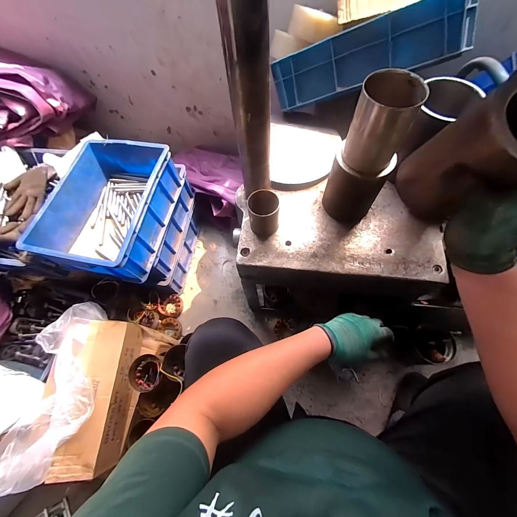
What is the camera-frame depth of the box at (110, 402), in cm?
70.3
